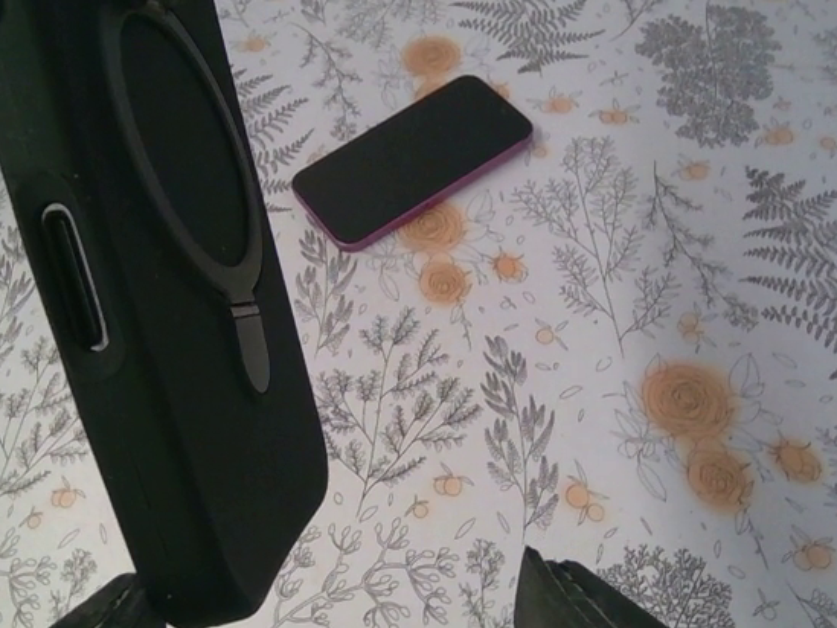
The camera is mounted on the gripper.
Operator: Length of the pink-edged phone (longest side) in centimetres? Return JSON.
Robot: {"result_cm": 14.8}
Operator: Depth estimate for the pink-edged phone, please. Report lengths in centimetres. Return JSON.
Robot: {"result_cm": 41.5}
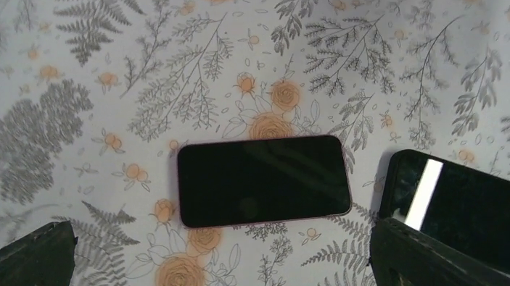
Operator: Length of the phone at (253, 181) (longest side) in centimetres? Return JSON.
Robot: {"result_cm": 14.5}
Operator: Depth estimate for the phone at (253, 181), please. Report lengths in centimetres. Return JSON.
Robot: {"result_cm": 27.0}
